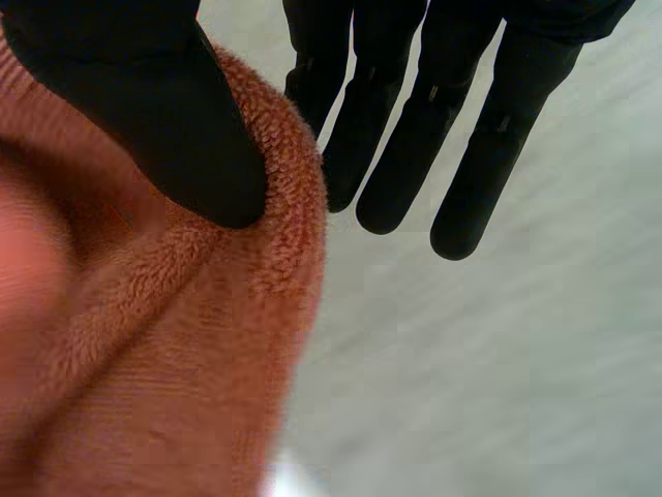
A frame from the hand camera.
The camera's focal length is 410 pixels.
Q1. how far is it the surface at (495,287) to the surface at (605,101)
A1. Roughly 9.1 in.

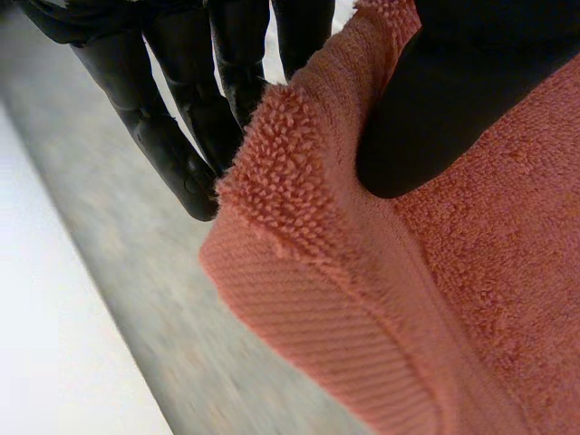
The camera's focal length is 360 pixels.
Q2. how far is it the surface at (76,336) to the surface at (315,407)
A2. Roughly 18.8 in.

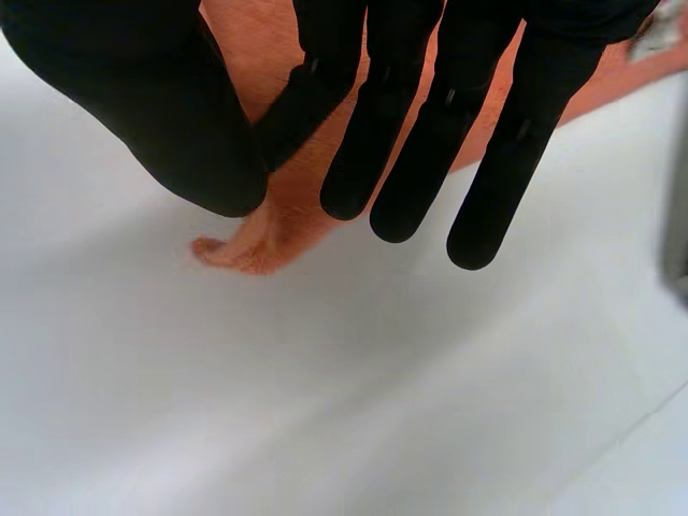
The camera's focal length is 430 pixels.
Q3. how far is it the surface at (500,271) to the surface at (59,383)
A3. Roughly 9.7 in.

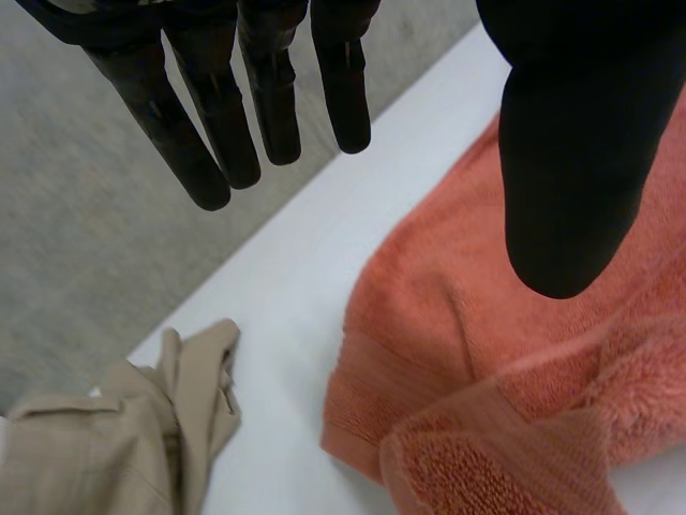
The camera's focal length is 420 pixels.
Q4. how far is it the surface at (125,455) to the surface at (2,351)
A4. Roughly 16.0 in.

